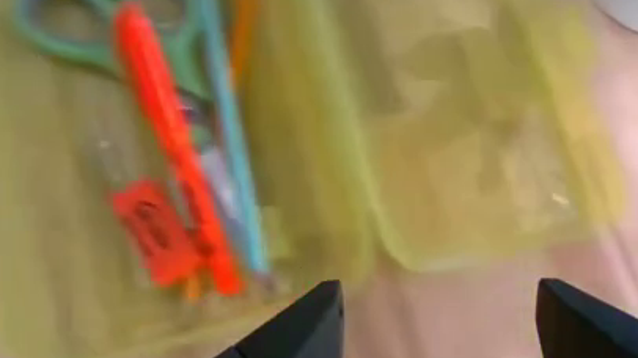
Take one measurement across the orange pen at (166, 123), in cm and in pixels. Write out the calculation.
Actual size ≈ 14.1 cm
Endpoints: (122, 3), (230, 294)
Size in the image = √((230 − 122)² + (294 − 3)²) = 310 px
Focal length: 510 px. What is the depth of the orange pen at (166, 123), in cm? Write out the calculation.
Depth = focal length × actual size ÷ size in the image = 510 × 14.1 ÷ 310 = 23.2 cm
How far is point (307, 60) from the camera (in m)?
0.263
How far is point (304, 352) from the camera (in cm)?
7.5
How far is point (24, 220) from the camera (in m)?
0.215
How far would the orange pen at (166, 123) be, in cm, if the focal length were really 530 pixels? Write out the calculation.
Depth = focal length × actual size ÷ size in the image = 530 × 14.1 ÷ 310 = 24.1 cm
